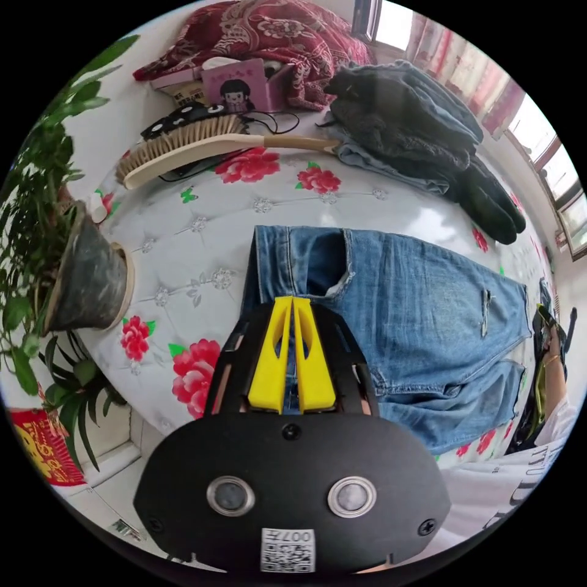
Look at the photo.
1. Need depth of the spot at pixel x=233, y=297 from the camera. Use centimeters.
Roughly 25.8 cm
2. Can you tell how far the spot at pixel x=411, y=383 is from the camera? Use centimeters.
Roughly 21.8 cm
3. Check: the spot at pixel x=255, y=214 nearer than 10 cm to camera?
No
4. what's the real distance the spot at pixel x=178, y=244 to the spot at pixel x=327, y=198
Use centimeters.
Roughly 30.1 cm
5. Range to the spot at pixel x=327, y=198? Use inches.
Roughly 11.7 in
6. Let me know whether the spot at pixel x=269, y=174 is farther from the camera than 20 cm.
Yes
